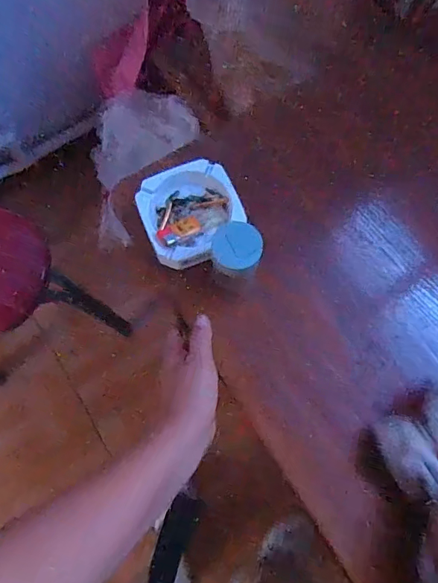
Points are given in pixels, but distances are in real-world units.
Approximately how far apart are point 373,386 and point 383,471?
88 mm

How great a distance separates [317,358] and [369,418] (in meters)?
0.09

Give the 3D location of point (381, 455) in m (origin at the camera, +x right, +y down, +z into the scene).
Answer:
(0.154, 0.156, 0.434)

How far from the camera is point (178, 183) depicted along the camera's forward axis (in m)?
0.52

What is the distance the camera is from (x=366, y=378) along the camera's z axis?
490 mm

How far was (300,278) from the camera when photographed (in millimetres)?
555

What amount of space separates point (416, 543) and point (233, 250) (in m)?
0.30

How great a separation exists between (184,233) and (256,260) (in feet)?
0.30

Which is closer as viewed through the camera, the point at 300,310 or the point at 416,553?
the point at 416,553

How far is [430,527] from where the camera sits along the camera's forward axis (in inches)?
15.40

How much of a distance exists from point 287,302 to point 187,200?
0.553 feet

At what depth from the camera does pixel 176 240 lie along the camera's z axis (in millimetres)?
486

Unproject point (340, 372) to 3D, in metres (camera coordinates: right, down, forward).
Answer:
(0.133, 0.089, 0.501)

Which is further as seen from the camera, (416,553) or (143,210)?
(143,210)

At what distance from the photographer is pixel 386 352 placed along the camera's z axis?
496mm

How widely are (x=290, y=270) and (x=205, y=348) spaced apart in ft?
0.57

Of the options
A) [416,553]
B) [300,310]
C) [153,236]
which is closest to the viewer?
[416,553]

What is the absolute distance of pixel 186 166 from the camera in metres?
0.52

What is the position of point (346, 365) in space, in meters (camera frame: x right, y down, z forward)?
(0.140, 0.081, 0.503)

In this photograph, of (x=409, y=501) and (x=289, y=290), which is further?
(x=289, y=290)

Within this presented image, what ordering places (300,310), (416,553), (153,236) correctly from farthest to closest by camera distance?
(300,310)
(153,236)
(416,553)

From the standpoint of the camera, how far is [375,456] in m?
0.44

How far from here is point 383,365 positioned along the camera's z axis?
1.609ft
